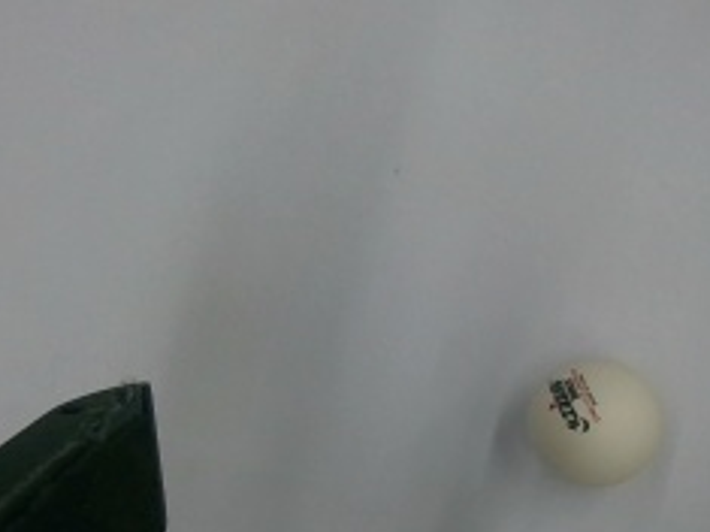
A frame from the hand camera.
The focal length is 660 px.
1. Measure the width of the white ball from the image. I need it in mm. Roughly is fine.
Just about 37mm.
